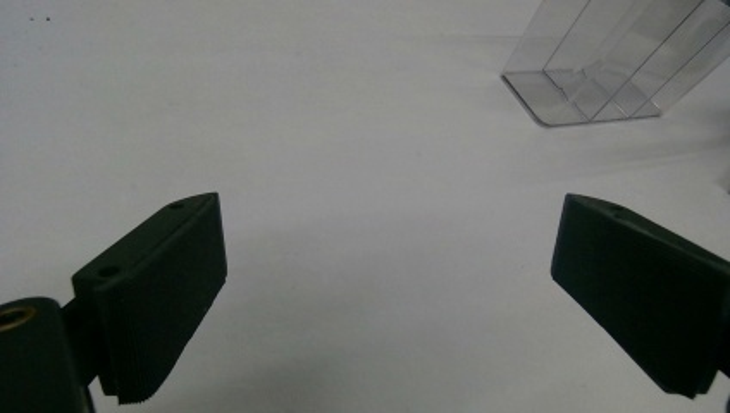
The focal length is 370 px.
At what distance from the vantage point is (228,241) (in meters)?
0.155

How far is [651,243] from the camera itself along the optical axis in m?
0.074

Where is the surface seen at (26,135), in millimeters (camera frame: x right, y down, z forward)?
(-148, -31, 162)

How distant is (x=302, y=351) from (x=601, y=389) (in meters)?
0.124

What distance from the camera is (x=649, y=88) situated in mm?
254

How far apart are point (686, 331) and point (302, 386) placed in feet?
0.357

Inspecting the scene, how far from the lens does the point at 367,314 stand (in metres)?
0.150

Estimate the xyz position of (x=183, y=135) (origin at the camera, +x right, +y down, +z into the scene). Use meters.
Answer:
(-0.088, -0.034, 0.181)

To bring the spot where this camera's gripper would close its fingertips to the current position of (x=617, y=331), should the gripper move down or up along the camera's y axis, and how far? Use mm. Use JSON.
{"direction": "down", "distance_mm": 21}

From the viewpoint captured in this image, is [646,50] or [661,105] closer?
[646,50]

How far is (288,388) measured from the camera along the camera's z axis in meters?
0.128

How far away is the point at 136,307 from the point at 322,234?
106 mm

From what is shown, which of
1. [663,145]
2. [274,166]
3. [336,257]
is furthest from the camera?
[663,145]

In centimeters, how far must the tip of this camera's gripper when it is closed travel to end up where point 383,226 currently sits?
6.4

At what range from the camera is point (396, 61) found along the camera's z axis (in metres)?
0.258

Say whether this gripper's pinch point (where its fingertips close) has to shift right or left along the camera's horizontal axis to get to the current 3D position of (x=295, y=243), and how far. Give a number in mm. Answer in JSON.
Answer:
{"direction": "left", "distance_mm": 40}

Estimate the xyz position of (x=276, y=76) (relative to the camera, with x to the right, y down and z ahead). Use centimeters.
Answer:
(-5.2, -7.7, 22.1)

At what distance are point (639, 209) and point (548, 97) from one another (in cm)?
9.8

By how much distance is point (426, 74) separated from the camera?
10.07 inches

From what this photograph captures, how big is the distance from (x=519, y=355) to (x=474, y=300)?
0.091 feet

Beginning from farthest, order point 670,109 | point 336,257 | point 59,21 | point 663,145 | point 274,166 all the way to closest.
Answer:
point 670,109 > point 663,145 > point 59,21 > point 274,166 > point 336,257

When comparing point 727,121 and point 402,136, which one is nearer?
point 402,136

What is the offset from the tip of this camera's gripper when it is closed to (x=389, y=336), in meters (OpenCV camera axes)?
(0.000, 0.045, 0.034)

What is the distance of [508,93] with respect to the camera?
0.264 m

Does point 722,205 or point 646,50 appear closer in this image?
point 646,50

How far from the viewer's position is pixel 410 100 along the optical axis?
0.235 metres
